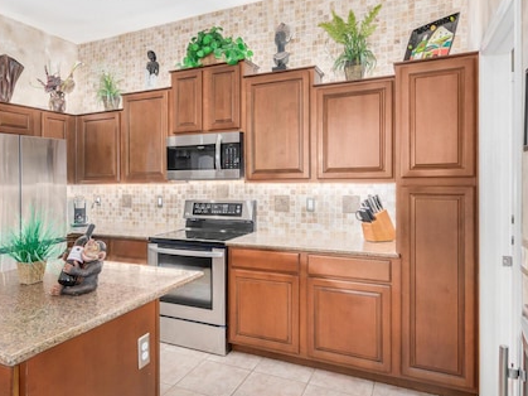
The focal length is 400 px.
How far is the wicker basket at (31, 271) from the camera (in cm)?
181.2
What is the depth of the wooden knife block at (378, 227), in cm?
293.0
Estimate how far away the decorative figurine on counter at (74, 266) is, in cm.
164.5
